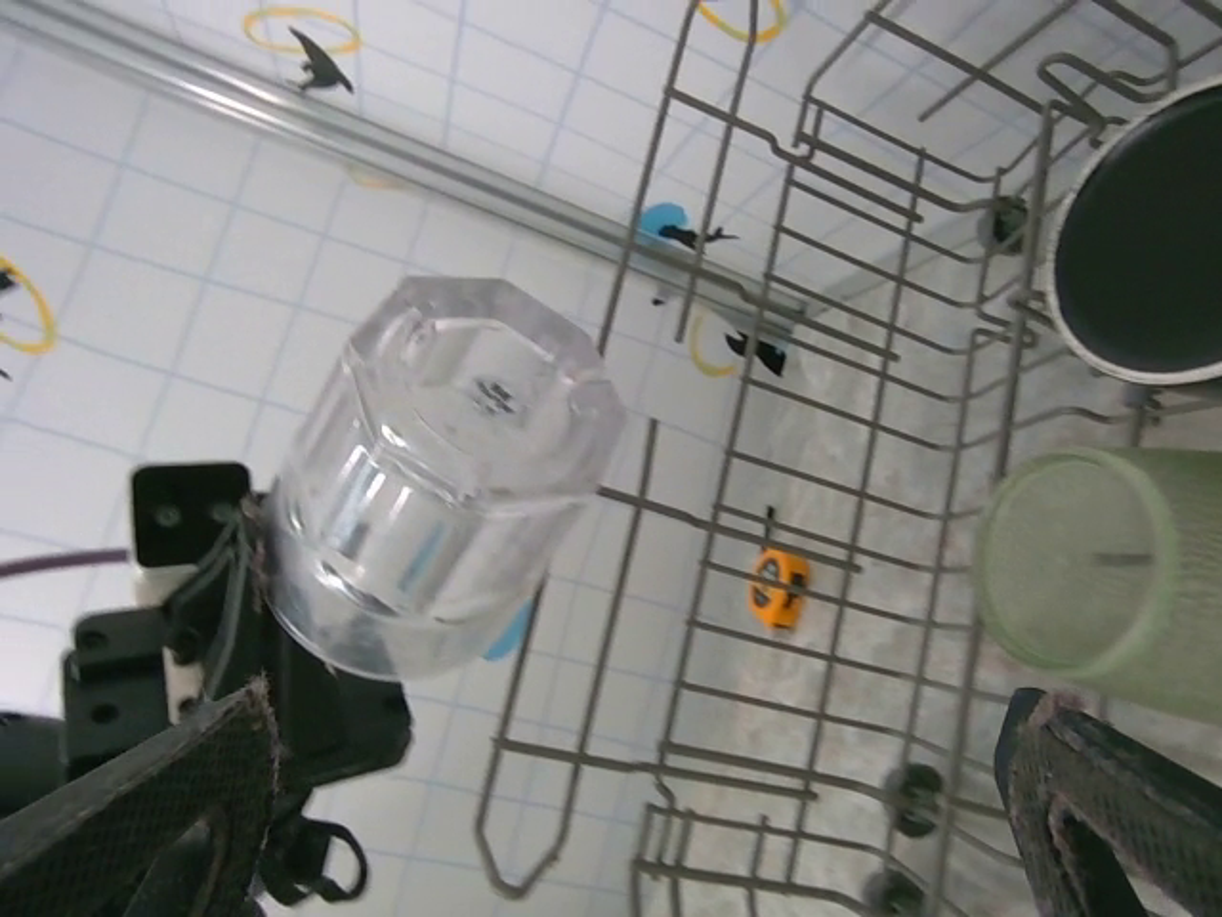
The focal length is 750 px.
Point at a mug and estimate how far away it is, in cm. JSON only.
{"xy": [1146, 251], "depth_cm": 20.2}
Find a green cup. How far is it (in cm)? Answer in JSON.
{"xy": [1098, 574], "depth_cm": 17.6}
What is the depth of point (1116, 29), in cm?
36.1
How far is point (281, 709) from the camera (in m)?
0.221
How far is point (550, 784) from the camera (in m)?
0.692
